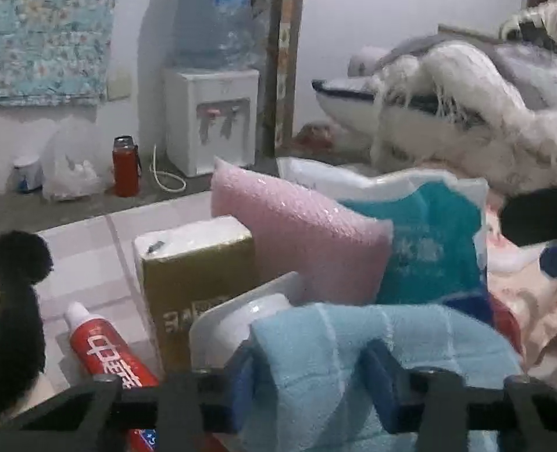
[request] Along the viewing direction, how far away is the light-blue striped terry towel at (317, 371)?
[reply] About 0.12 meters.
